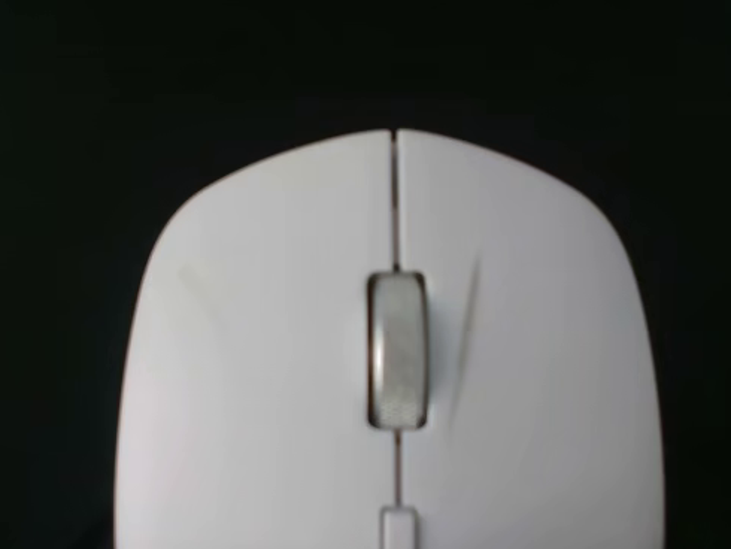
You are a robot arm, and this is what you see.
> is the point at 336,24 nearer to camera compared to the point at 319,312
no
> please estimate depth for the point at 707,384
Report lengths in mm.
189 mm
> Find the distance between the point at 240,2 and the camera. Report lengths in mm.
180 mm
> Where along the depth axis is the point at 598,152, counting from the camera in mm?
182 mm
